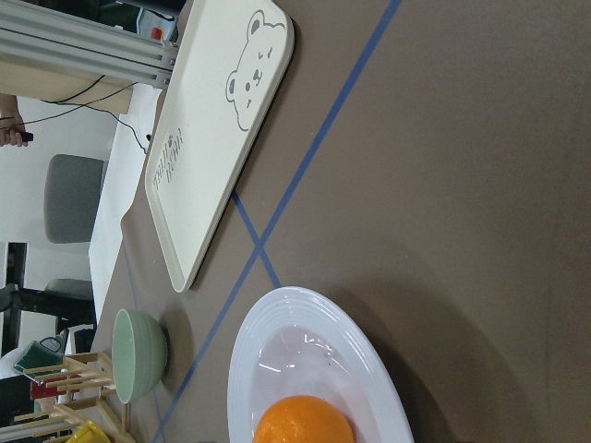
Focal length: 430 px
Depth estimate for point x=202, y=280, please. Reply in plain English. Looks like 0.540 m.
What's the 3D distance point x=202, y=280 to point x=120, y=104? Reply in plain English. Roughly 0.986 m.
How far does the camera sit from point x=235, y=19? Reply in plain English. Roughly 0.490 m.
